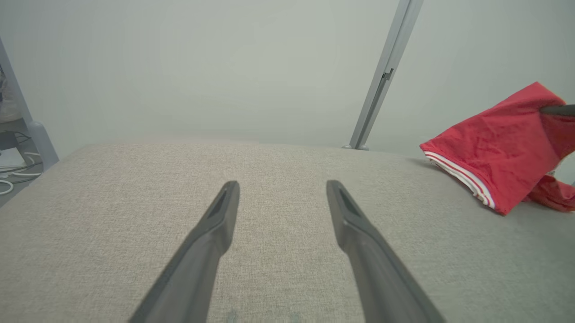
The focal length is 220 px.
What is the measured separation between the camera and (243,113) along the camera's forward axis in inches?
26.27

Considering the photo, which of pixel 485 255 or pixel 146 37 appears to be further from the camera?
pixel 146 37

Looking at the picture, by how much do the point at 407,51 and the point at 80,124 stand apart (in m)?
0.97

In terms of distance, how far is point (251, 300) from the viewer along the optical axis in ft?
0.57

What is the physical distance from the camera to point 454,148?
0.41 metres

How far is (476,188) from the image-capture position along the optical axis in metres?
0.35

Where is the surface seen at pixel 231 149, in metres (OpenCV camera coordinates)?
(-0.093, -0.014, 0.382)

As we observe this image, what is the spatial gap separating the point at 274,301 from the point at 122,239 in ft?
0.50

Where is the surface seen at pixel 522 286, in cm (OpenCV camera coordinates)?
(24.8, 13.5, 21.6)

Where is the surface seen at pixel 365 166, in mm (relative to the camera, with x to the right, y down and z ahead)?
(138, 15, 386)

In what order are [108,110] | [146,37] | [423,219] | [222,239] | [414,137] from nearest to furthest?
[222,239] < [423,219] < [146,37] < [108,110] < [414,137]

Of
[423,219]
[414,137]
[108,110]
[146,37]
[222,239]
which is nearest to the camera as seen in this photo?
[222,239]

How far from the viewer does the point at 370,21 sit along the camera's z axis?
58.5 cm

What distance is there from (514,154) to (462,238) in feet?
0.68

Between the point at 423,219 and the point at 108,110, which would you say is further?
the point at 108,110

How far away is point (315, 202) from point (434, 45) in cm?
66.7

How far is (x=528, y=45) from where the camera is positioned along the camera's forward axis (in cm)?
66.4

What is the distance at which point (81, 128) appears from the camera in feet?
2.05

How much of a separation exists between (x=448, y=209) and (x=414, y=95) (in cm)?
53.2

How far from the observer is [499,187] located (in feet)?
1.10

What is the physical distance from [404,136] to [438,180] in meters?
0.46

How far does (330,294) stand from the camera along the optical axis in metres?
0.18

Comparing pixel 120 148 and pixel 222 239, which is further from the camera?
pixel 120 148
